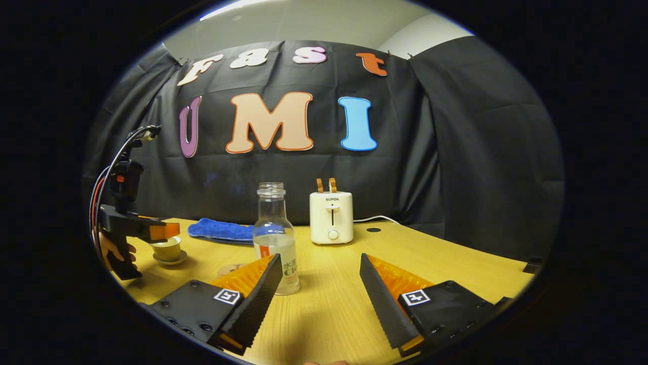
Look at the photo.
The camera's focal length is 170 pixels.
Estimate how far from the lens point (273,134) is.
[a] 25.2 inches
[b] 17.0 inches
a
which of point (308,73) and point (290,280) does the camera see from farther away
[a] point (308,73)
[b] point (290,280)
a
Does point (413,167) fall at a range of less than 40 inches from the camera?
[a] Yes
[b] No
a
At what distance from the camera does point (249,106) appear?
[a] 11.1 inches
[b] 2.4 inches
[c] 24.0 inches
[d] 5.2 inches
c
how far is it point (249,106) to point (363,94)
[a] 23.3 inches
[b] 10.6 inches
a
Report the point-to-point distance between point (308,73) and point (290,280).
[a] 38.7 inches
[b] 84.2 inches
a
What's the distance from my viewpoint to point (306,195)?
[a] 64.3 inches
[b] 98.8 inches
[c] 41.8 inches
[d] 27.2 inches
d
